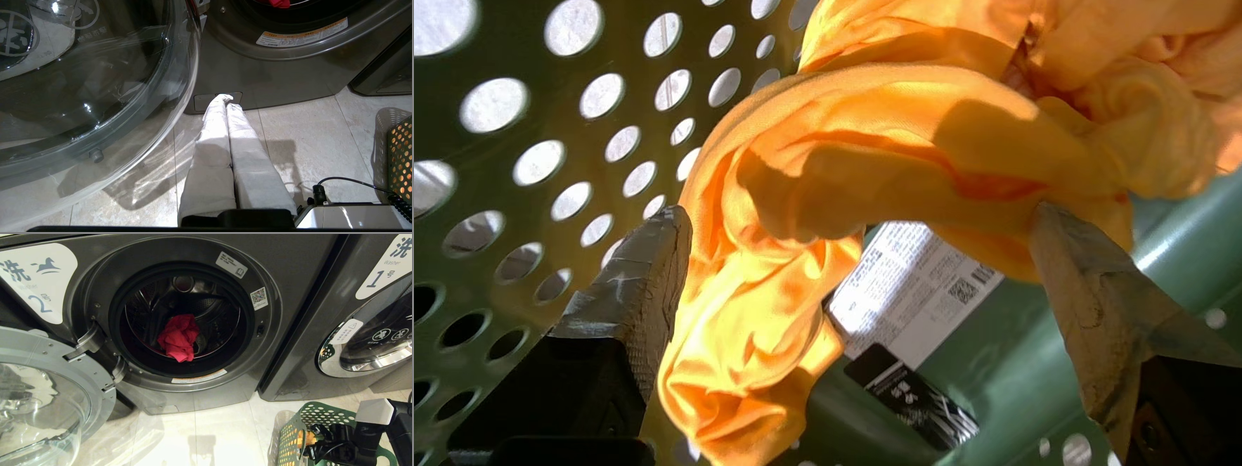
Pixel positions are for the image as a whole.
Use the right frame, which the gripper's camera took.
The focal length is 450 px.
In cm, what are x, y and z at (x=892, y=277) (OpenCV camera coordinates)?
(3.7, 2.7, 27.1)

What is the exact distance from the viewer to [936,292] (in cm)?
26.9

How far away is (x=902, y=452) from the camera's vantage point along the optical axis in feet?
1.072

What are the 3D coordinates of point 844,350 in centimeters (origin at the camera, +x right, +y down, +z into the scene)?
(1.1, 7.9, 30.5)

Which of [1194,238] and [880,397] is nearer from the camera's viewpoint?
[1194,238]

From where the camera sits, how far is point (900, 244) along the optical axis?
0.257 m

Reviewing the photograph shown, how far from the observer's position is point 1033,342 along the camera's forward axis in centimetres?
26.6

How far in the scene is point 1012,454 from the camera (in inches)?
11.52

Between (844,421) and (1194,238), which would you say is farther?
(844,421)

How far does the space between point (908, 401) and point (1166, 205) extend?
19.0 centimetres

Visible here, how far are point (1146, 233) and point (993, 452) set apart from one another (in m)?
0.166

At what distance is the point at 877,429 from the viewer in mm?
327

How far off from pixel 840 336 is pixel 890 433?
88mm

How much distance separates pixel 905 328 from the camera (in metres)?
0.286

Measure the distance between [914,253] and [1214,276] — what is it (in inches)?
5.66

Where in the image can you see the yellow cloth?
[864,144]

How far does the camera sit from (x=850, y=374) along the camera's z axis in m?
0.314
